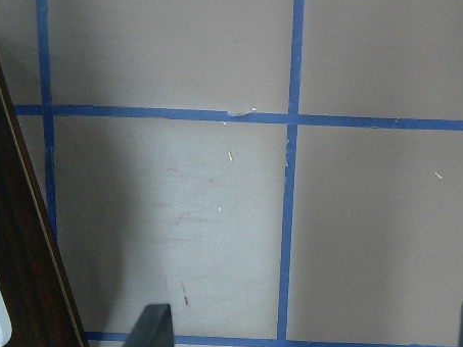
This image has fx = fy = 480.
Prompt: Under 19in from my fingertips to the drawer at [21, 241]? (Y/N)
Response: Y.

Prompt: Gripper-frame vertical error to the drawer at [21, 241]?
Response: Down by 2.1in.

